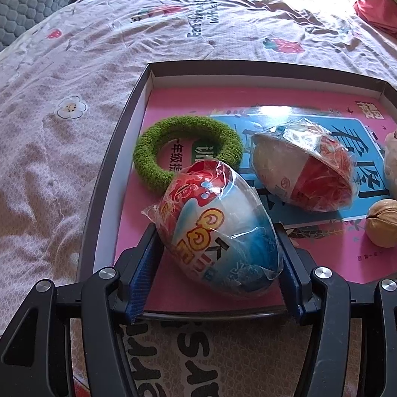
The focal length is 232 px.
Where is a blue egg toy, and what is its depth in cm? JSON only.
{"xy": [222, 229], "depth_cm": 8.5}
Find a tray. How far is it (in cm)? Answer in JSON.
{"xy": [117, 151], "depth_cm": 15.1}
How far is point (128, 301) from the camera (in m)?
0.065
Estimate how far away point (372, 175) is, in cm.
16.7
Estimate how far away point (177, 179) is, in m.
0.103
